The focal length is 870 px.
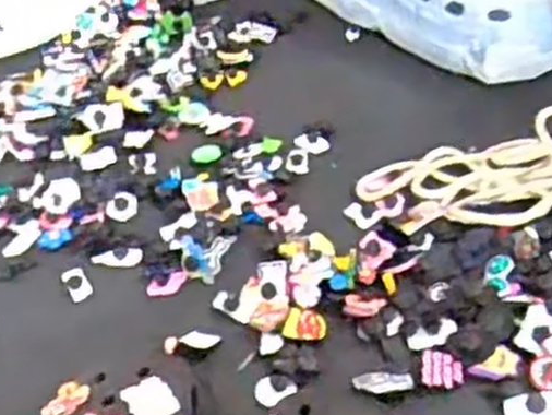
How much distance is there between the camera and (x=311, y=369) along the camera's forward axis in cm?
53.7

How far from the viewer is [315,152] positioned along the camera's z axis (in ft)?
2.35

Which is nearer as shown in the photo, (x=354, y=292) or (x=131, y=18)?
(x=354, y=292)

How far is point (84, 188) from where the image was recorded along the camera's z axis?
0.70 m

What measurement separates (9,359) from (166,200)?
168 millimetres

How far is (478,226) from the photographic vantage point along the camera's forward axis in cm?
61.6

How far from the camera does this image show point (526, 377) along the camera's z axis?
0.51 meters

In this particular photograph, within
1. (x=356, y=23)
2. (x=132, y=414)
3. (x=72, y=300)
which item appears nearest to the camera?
(x=132, y=414)

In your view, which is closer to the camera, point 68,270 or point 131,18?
point 68,270

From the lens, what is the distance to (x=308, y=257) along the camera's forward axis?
1.946ft

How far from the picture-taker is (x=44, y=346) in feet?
1.94

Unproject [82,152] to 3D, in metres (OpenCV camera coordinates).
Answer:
(-0.167, -0.048, 0.753)

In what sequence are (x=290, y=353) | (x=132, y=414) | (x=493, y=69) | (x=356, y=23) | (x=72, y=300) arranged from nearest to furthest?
(x=132, y=414) → (x=290, y=353) → (x=72, y=300) → (x=493, y=69) → (x=356, y=23)

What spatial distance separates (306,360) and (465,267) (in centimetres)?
13.4

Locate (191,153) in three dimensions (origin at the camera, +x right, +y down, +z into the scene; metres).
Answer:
(-0.071, -0.045, 0.730)

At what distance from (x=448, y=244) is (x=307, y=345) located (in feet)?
0.42

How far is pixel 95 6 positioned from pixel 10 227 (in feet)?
1.15

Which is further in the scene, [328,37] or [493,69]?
[328,37]

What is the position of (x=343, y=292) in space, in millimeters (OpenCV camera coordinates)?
(45, 56, 579)

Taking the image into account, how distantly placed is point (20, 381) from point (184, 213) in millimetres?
169

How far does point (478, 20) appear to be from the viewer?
2.389ft

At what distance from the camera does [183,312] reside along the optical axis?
59.4 cm

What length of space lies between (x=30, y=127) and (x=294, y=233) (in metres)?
0.28
